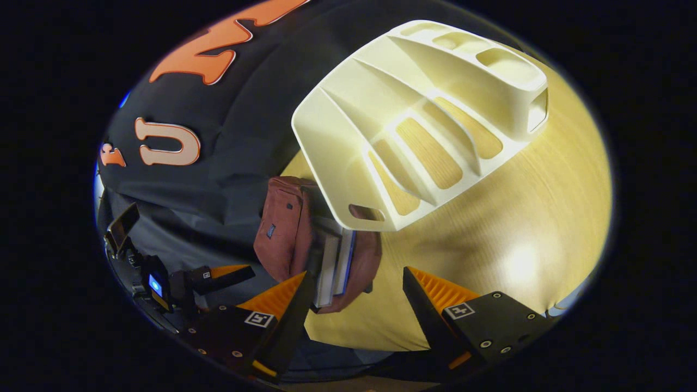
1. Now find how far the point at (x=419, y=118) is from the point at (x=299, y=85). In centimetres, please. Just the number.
32.3
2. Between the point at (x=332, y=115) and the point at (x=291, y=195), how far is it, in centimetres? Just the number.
21.8
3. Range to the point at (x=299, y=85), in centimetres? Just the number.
35.5
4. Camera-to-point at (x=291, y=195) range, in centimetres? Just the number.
38.7
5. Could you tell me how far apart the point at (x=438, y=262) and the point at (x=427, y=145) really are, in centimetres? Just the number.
22.0
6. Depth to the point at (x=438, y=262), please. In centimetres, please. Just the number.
22.6
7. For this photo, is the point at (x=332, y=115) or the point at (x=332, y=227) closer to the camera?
point at (x=332, y=115)
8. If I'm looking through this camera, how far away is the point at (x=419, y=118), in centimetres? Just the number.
28.4
